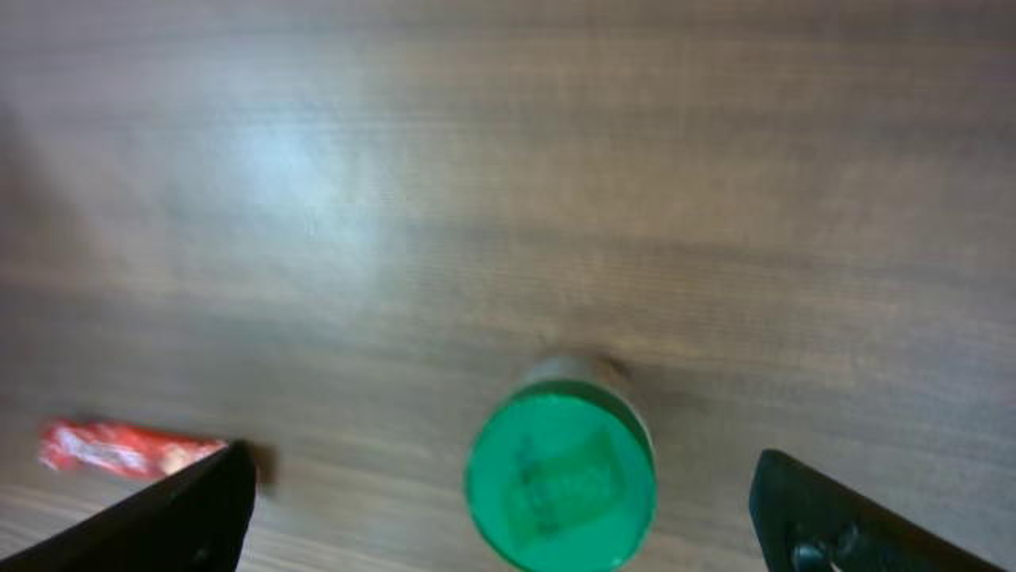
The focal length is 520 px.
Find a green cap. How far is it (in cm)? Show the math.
Position in the image: (559, 471)
Endpoints: (465, 476), (654, 476)
Apparent size = 654 - 465 = 189 px
Actual size ~ 5.7 cm
Depth = focal length * actual size / apparent size = 520 * 5.7 / 189 = 15.7 cm
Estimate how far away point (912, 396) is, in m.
0.224
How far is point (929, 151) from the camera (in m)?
0.221
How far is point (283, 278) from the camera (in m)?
0.292
